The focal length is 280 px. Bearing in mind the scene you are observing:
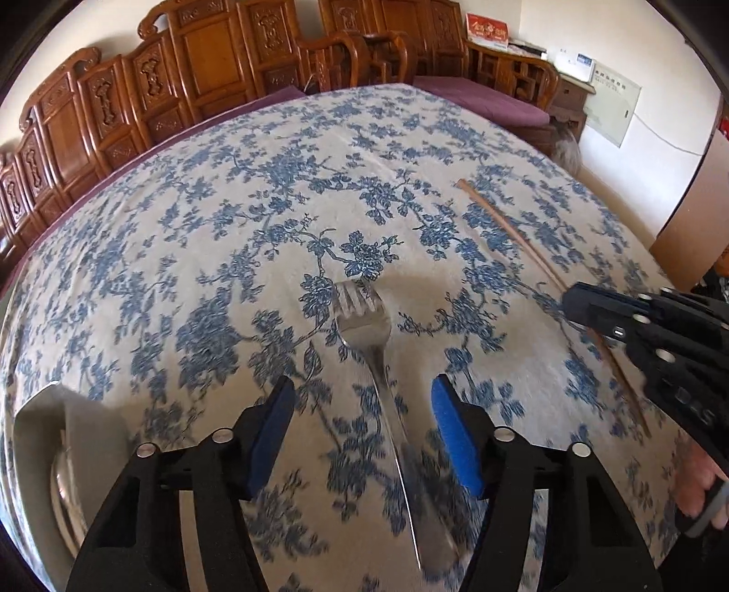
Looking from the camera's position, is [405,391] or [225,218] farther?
[225,218]

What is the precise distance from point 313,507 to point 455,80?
1.369 meters

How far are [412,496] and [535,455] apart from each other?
0.227ft

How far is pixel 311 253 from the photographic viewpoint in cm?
19.1

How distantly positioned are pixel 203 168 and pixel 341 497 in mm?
376

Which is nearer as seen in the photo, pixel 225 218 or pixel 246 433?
pixel 246 433

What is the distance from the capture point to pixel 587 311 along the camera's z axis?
110 millimetres

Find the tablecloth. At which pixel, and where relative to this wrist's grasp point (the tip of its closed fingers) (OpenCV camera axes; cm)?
[237, 219], offset (-11.0, -11.4, 8.7)

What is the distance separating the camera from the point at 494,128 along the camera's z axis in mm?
324

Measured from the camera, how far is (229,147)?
0.310 meters

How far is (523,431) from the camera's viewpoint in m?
0.123

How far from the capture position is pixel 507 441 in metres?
0.071

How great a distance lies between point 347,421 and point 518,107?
1.091 m

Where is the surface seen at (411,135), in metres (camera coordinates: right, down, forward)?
(0.059, -0.215, 0.294)

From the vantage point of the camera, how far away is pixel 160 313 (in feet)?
0.559

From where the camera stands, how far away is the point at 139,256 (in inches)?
8.06

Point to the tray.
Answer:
[68, 436]

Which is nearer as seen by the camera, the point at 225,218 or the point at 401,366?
the point at 401,366

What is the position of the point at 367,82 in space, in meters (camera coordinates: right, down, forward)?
(0.007, -0.537, 0.501)
